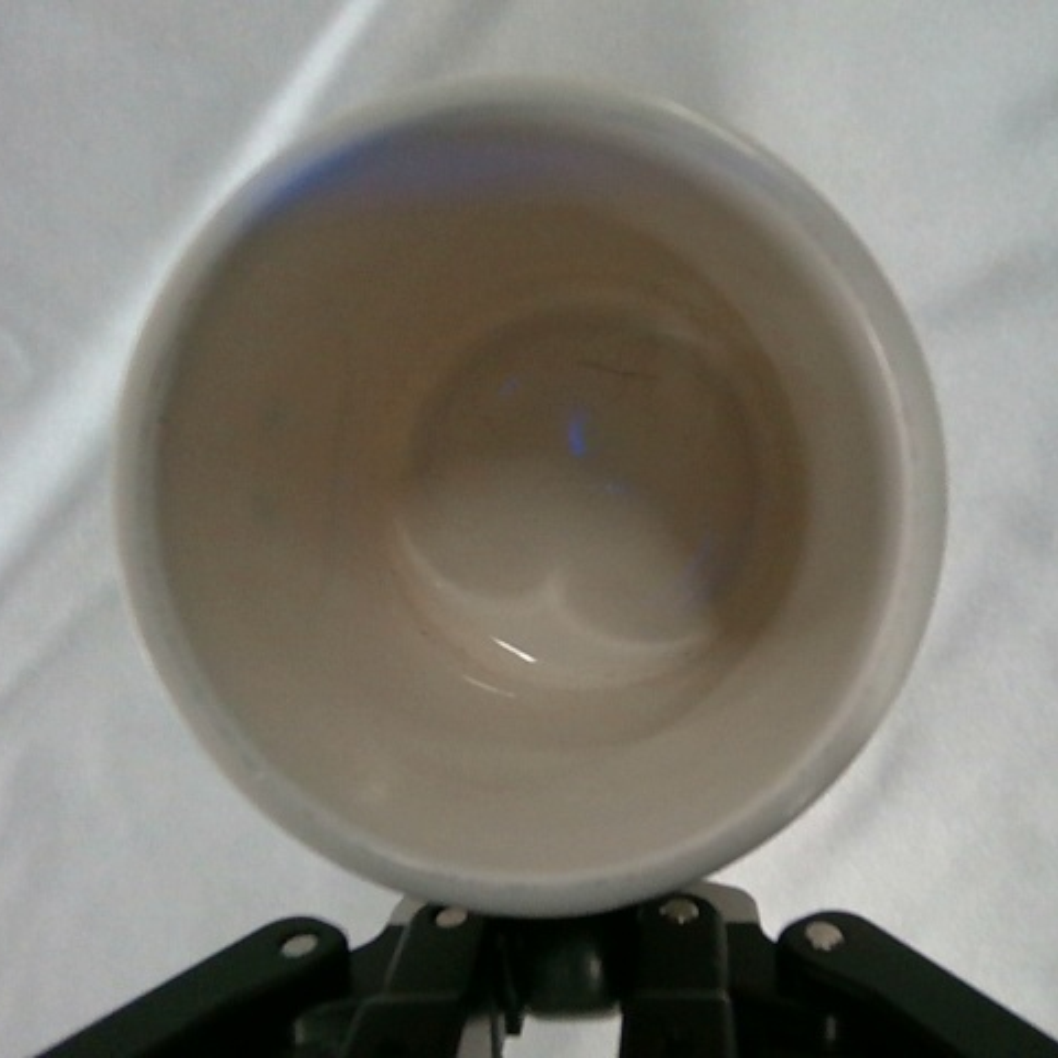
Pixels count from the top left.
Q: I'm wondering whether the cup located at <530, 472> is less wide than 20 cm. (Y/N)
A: Y
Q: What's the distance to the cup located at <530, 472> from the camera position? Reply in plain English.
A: In camera coordinates, the cup located at <530, 472> has a depth of 17.8 cm.
